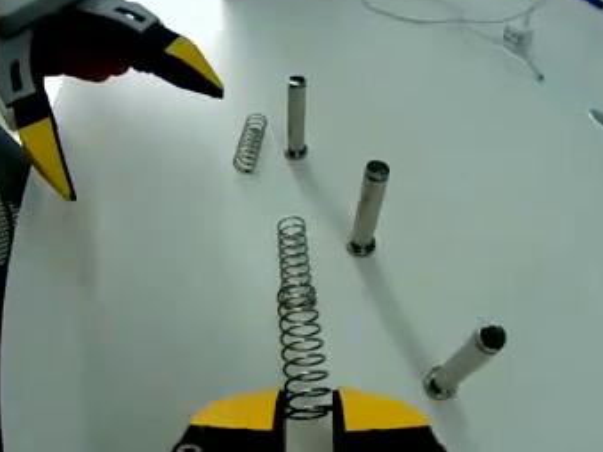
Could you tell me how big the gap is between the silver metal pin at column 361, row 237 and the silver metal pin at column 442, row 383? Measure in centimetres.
7.4
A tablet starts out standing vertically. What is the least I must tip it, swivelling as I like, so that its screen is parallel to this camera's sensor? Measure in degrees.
50
